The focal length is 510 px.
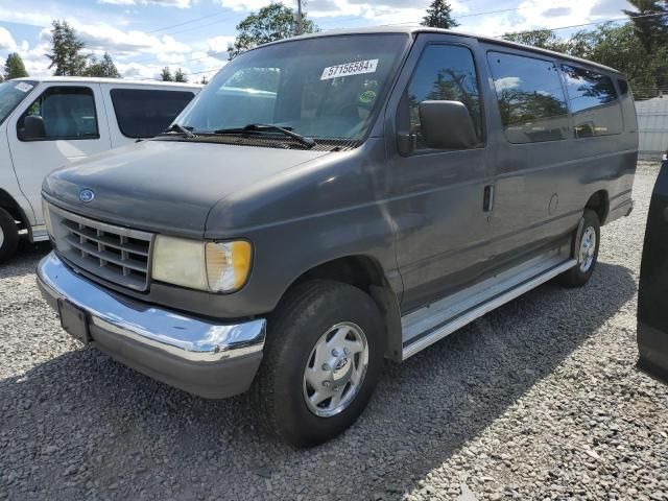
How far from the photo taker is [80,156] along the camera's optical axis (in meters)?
6.08

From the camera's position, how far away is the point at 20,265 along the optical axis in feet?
18.6

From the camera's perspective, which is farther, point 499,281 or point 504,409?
point 499,281

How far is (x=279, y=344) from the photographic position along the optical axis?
2346 millimetres

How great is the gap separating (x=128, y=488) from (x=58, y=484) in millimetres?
328

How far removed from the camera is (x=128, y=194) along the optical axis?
2.43m

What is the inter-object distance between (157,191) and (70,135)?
448cm

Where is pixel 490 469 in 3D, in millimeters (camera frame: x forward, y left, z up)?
(2555, -776, -1087)

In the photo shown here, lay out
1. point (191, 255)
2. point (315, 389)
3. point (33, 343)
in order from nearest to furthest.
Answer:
point (191, 255) < point (315, 389) < point (33, 343)

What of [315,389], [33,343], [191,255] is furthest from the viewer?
[33,343]

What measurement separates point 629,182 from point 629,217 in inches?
143

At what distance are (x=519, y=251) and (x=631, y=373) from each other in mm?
1148

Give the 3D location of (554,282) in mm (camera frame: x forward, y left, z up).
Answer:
(5223, -2244, -324)

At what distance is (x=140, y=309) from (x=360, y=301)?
107 cm

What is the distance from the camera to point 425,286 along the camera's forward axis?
10.2ft

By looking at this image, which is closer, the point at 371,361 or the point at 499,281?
the point at 371,361

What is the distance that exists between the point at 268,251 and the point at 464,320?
5.37ft

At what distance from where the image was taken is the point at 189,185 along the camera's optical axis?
232 centimetres

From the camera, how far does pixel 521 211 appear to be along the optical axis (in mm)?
3807

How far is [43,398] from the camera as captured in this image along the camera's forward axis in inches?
120

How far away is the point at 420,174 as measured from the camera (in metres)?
2.86

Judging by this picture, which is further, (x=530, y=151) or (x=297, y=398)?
(x=530, y=151)

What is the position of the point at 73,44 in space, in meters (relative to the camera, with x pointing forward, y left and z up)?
(70.88, 35.93, 28.44)
